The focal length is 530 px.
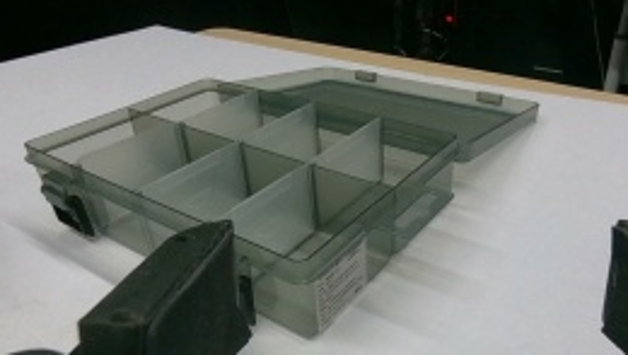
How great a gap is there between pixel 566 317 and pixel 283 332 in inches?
4.72

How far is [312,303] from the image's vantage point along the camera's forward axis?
0.660ft

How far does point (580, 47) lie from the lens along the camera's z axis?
4.717ft

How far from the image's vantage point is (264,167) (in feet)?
0.922

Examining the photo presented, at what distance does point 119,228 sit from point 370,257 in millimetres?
129

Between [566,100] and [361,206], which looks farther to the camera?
[566,100]

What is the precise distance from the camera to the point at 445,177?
270 mm

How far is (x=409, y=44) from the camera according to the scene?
5.597ft

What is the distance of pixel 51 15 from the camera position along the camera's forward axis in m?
1.079

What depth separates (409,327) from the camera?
0.214 m

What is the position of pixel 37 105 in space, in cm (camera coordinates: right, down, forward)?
(-24.5, -6.3, 50.9)

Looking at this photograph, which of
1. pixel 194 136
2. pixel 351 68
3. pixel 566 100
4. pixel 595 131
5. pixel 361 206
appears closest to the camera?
pixel 361 206

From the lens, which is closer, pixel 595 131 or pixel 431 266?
pixel 431 266

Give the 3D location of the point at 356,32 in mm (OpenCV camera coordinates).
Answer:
(139, -456, 1696)

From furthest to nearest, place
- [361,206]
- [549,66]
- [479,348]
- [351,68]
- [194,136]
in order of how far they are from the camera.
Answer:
[549,66] > [351,68] > [194,136] > [361,206] > [479,348]

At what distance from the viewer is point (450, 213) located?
0.288 meters

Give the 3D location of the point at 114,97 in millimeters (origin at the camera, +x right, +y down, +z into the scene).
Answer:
(-180, -72, 514)

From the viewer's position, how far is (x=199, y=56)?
0.623m

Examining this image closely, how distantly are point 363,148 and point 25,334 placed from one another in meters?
0.181

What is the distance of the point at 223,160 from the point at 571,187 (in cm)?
20.4

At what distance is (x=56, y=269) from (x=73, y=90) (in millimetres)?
312

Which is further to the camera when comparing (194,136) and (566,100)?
(566,100)

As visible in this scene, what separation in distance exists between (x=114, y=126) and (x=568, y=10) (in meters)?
1.435
